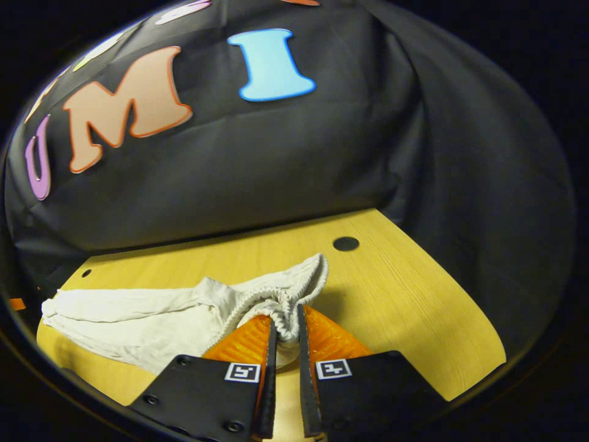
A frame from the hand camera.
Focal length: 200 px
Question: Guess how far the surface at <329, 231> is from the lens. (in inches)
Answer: About 18.6 inches.

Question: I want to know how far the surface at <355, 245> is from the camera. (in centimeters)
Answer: 40.8 centimeters, roughly.

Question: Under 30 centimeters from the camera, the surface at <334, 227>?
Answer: no

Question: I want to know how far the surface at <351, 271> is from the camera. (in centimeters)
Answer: About 34.0 centimeters.

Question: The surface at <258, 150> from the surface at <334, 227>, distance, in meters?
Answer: Best guess: 0.277 meters.

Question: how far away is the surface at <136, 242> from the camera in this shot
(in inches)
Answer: Its depth is about 17.9 inches.

